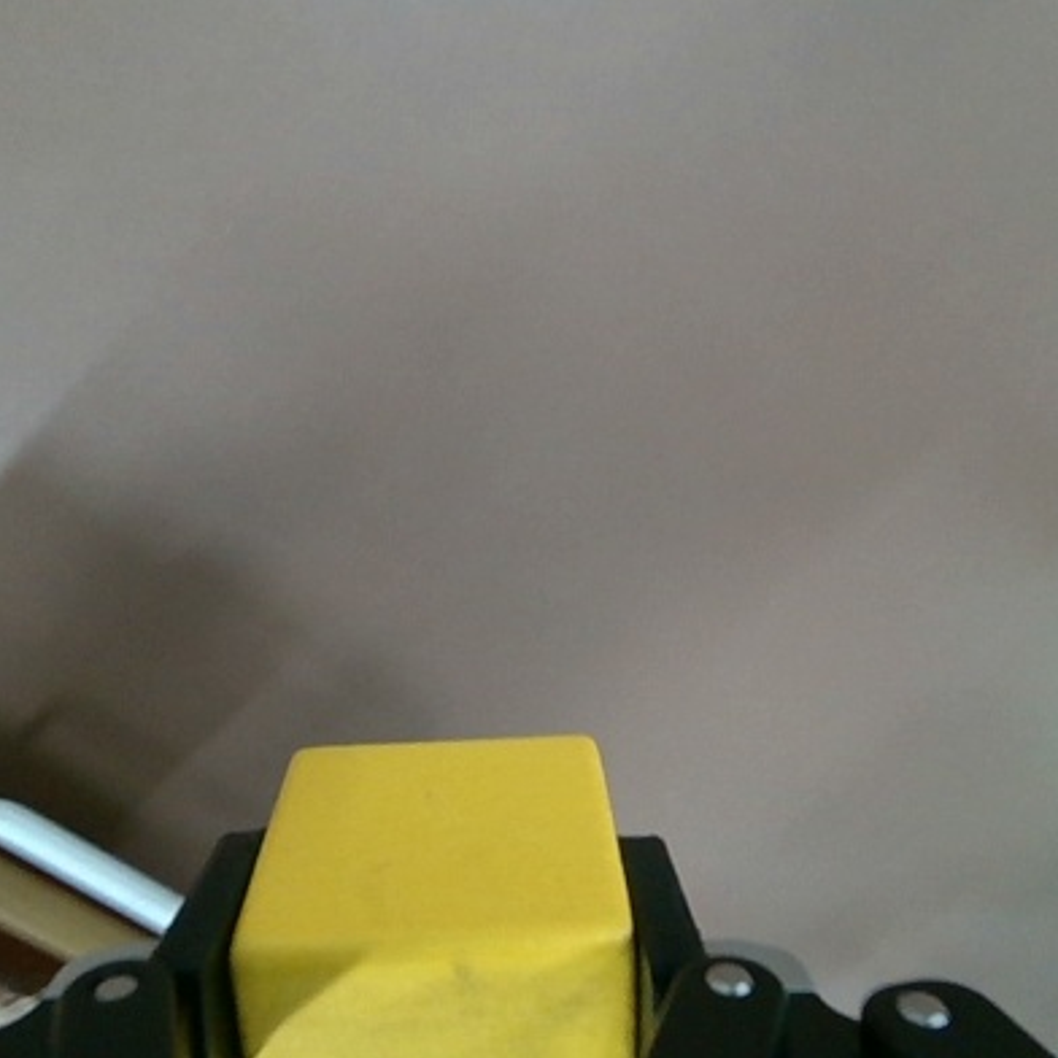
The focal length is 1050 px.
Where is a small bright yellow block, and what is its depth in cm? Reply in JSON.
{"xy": [433, 948], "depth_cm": 12.2}
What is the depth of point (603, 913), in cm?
12.6
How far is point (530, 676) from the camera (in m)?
0.577
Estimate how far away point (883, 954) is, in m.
0.700
